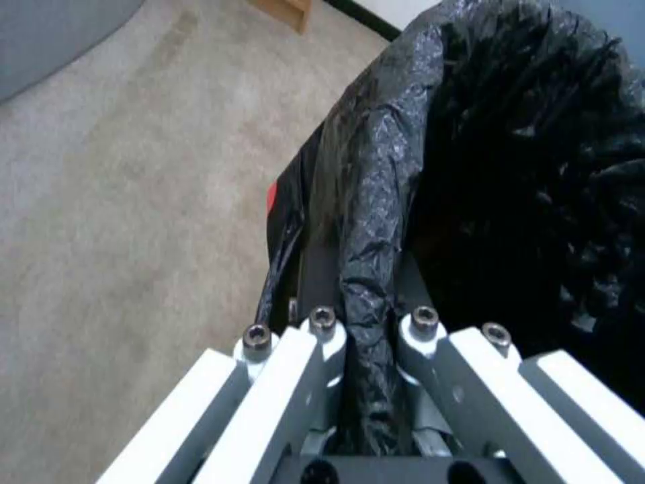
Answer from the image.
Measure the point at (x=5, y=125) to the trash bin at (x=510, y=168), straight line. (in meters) I'd say 0.68 m.
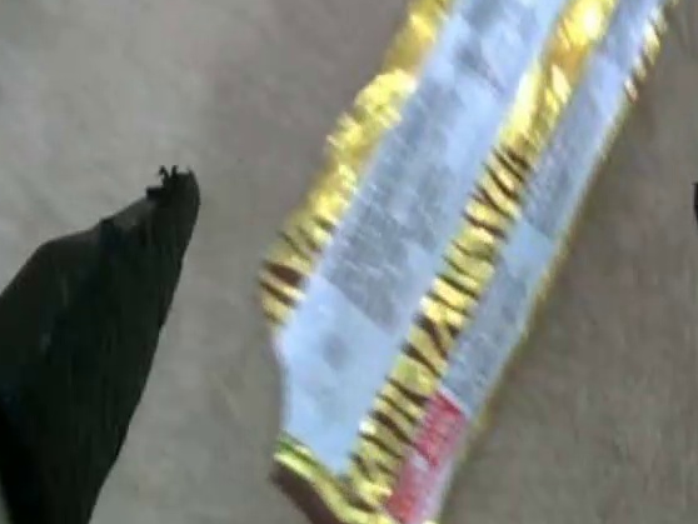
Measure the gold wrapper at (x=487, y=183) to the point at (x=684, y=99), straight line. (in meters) I'd say 0.07 m.
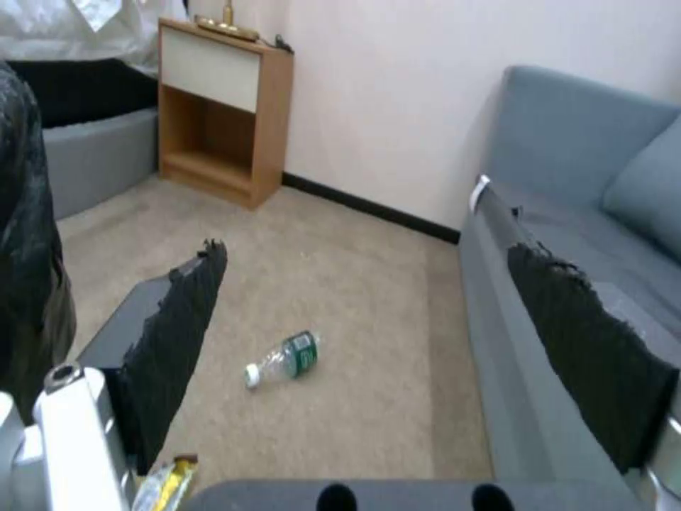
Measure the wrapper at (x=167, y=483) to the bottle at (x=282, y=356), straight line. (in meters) I'd say 0.27 m.
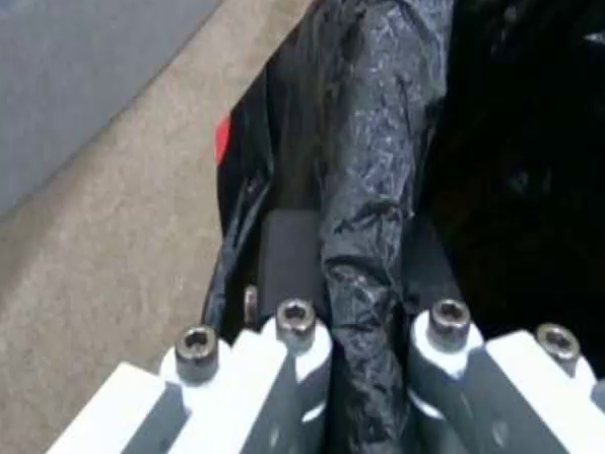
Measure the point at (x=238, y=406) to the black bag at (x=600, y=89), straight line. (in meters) I'd say 0.19 m.
